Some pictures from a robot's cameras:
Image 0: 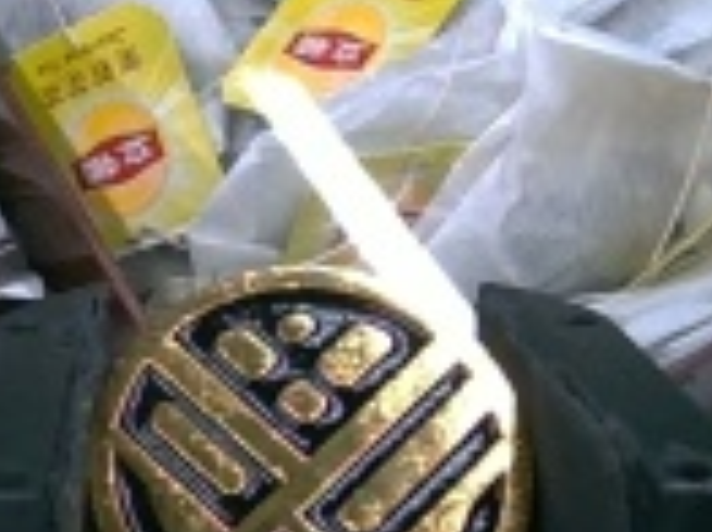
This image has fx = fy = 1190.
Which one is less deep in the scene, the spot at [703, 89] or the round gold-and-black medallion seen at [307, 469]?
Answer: The round gold-and-black medallion seen at [307, 469] is closer.
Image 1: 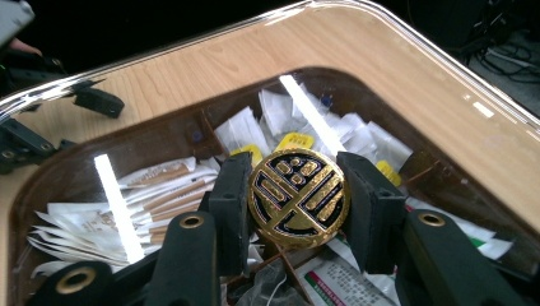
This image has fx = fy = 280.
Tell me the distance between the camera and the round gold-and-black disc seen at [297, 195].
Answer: Around 90 mm.
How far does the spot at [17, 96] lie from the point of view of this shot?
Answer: Around 227 mm.
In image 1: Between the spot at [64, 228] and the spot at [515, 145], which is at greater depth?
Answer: That's the spot at [515, 145].
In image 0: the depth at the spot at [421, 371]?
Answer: Somewhere near 95 mm.
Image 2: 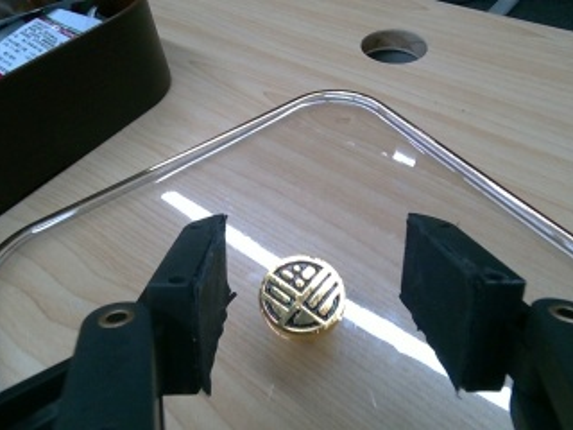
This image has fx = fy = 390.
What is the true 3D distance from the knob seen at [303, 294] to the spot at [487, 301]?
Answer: My estimate is 82 mm.
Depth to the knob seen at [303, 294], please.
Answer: Estimated at 146 mm.
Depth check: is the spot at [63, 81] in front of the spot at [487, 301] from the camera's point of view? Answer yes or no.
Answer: no
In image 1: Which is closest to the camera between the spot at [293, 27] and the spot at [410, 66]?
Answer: I'd say the spot at [410, 66].
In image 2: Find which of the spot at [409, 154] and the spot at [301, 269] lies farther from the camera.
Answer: The spot at [409, 154], it's more distant.
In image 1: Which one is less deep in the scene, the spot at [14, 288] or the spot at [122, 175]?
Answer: Pretty sure it's the spot at [14, 288].
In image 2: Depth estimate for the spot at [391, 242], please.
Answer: Approximately 193 mm.
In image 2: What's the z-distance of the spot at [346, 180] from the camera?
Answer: About 220 mm.
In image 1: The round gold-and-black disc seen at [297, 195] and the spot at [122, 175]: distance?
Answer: It comes to 171 mm.
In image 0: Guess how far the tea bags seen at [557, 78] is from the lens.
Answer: About 150 mm from the camera.
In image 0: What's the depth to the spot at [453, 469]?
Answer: About 91 mm from the camera.
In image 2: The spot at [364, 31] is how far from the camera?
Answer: Maybe 317 mm.
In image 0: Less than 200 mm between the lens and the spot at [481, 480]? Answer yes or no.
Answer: yes
